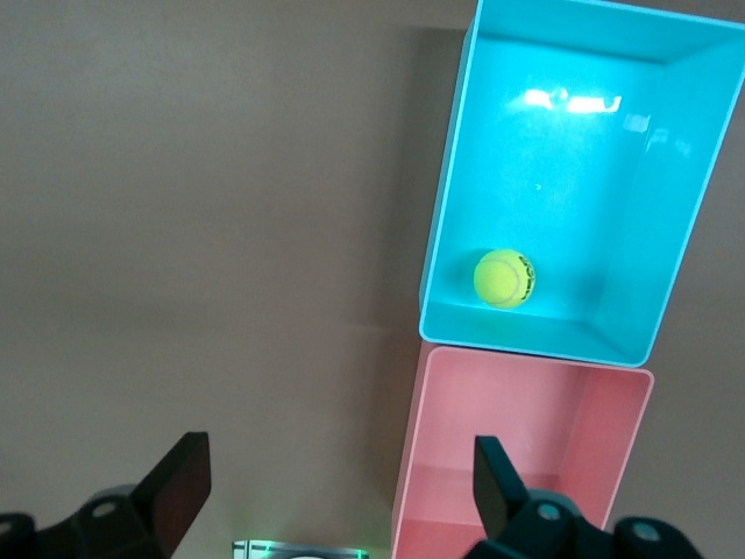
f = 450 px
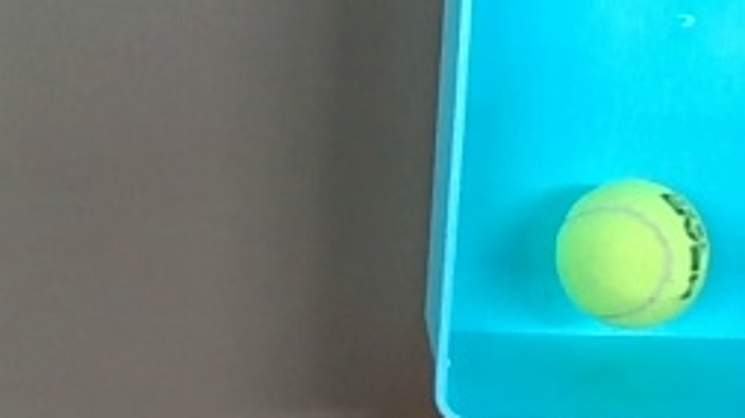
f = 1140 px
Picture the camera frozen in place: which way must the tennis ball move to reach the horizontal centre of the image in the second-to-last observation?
left
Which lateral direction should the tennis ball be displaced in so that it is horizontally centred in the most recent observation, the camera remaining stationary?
left
